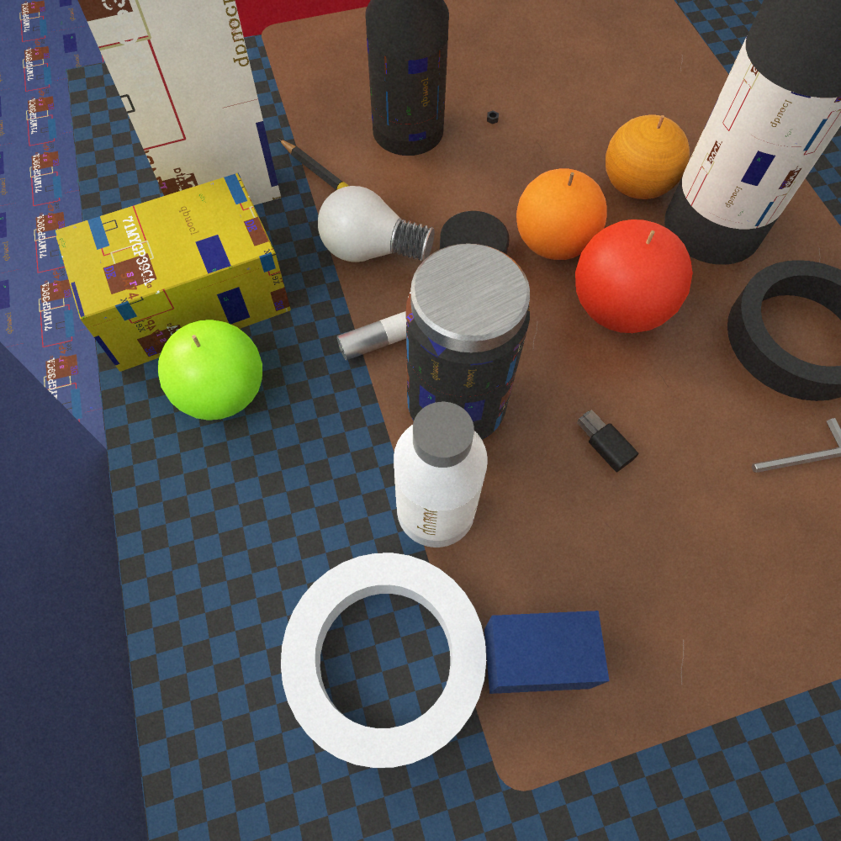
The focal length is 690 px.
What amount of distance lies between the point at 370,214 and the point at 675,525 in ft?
0.965

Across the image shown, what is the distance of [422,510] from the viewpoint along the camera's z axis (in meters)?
0.376

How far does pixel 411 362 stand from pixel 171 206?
20.8 centimetres

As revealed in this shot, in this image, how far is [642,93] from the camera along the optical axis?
2.025 feet

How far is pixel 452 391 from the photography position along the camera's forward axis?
394 millimetres

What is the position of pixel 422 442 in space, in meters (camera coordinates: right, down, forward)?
(0.001, 0.011, 0.334)

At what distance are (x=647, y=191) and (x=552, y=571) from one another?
0.994ft

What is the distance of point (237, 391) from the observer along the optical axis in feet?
1.431

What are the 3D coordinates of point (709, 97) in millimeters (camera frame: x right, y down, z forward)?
(256, -287, 616)

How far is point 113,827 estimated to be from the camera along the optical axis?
88.7cm

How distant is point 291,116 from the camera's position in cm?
60.1

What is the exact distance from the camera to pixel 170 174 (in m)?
0.502

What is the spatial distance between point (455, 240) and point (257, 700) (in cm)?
33.8

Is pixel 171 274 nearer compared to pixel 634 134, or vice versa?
pixel 171 274

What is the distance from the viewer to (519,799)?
14.76 inches

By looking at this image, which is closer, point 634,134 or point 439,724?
point 439,724

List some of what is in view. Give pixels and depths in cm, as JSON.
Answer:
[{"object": "jar", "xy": [466, 331], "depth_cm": 35.0}, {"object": "block", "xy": [545, 652], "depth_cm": 36.6}]

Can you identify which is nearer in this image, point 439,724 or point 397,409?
point 439,724
